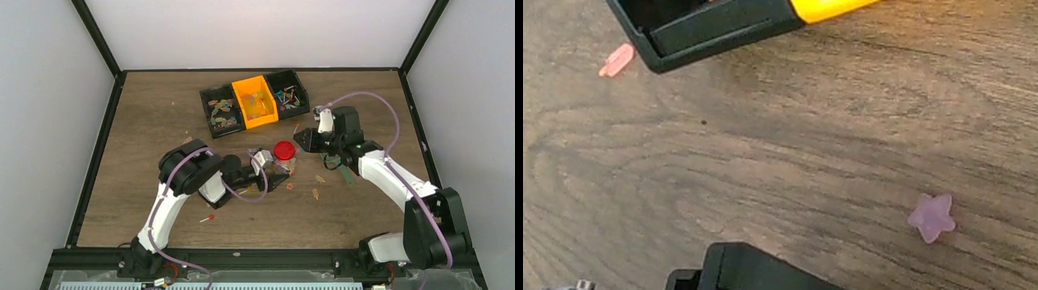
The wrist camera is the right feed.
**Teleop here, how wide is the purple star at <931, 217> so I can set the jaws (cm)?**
approx. 1.9 cm

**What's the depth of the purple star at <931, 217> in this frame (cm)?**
approx. 24.8 cm

